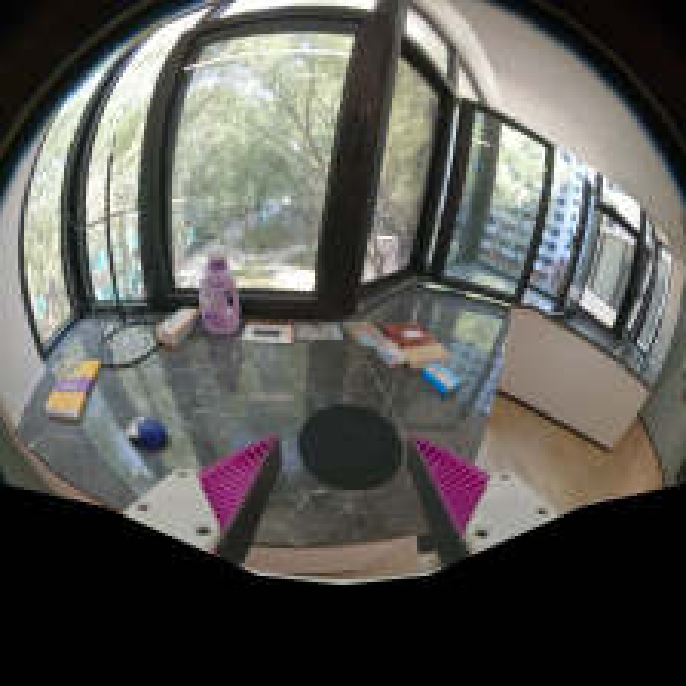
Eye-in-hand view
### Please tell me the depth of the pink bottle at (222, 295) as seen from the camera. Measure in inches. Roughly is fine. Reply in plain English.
28 in from the camera.

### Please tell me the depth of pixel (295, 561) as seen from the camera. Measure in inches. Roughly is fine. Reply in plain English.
14 in from the camera.

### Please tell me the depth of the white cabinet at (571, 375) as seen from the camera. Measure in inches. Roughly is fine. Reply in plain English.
63 in from the camera.

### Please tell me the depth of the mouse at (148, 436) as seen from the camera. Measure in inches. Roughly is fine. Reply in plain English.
16 in from the camera.

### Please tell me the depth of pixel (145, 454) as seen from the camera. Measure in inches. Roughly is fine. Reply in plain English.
15 in from the camera.

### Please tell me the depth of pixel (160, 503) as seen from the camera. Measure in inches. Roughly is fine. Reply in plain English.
3 in from the camera.

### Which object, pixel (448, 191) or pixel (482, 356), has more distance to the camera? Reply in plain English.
The farther one is pixel (448, 191).

